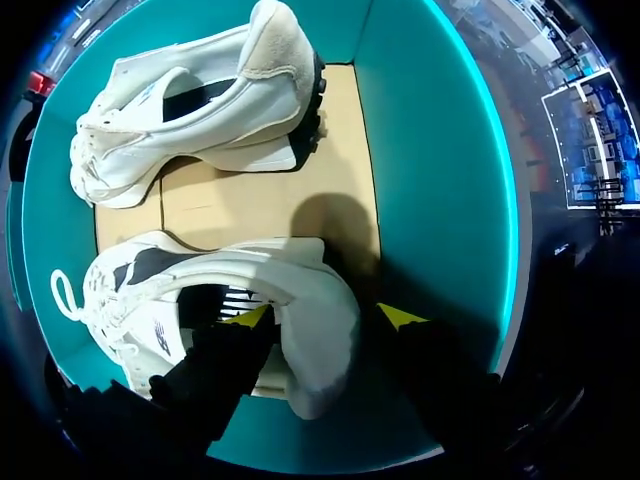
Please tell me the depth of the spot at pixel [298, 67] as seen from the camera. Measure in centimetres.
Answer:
8.0 cm.
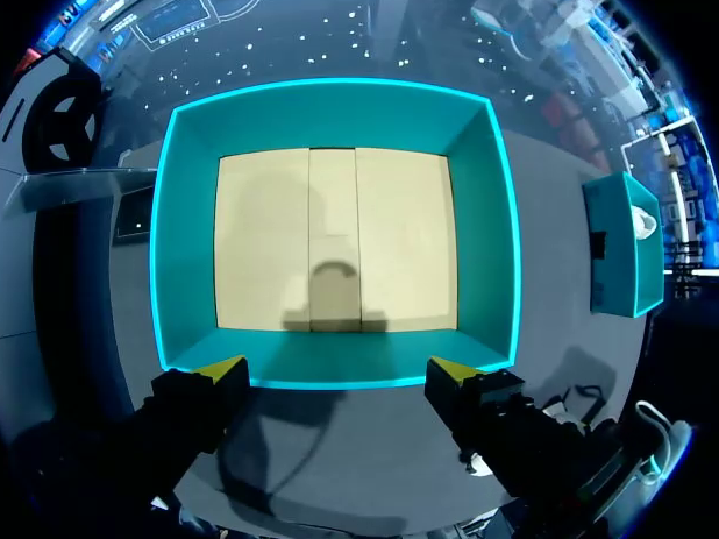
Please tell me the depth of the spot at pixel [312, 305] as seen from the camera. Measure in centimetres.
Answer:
32.6 cm.
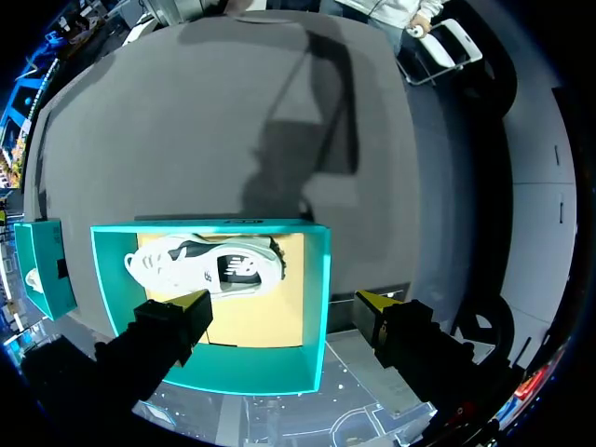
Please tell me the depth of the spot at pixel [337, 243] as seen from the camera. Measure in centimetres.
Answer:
38.1 cm.
